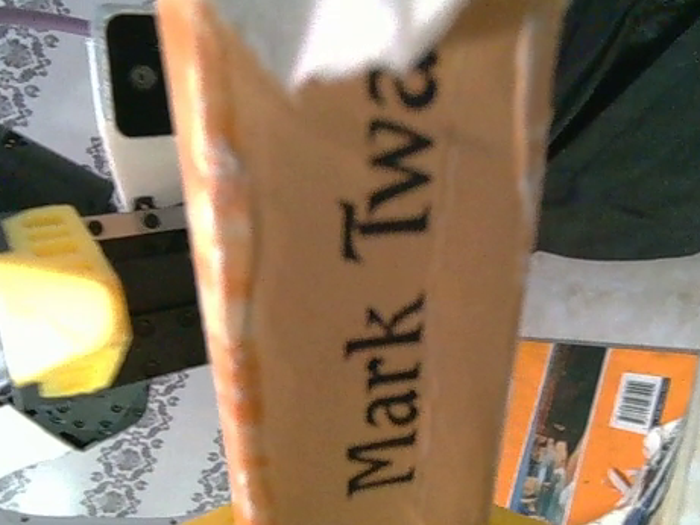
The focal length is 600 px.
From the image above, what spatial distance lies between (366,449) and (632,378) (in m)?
0.36

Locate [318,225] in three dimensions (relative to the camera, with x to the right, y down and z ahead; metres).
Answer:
(-0.002, -0.002, 0.040)

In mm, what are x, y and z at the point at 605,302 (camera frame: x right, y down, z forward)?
(178, 28, 409)

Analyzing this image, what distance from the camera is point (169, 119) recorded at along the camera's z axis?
0.22m

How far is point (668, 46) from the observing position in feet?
0.96

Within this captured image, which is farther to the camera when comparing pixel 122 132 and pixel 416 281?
pixel 122 132

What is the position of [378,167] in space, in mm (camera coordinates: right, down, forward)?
(2, -6, 40)

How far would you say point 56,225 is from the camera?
6.80 inches

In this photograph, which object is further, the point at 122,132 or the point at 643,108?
the point at 643,108

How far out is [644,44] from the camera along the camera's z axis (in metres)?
0.30

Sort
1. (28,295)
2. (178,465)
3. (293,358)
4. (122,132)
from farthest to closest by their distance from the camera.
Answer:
(178,465) > (122,132) > (28,295) > (293,358)

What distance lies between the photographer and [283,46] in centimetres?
3.6

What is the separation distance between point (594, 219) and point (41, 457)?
1.156ft

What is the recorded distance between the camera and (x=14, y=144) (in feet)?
0.87

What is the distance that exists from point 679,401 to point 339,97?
1.164 feet

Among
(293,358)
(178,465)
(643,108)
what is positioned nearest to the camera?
(293,358)

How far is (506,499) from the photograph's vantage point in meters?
0.41

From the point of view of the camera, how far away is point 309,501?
0.05 meters

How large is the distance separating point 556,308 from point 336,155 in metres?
0.44

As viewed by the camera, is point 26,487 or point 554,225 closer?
point 554,225

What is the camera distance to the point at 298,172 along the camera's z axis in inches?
1.52

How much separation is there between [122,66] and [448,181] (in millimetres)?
196

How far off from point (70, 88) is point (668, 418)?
677 millimetres
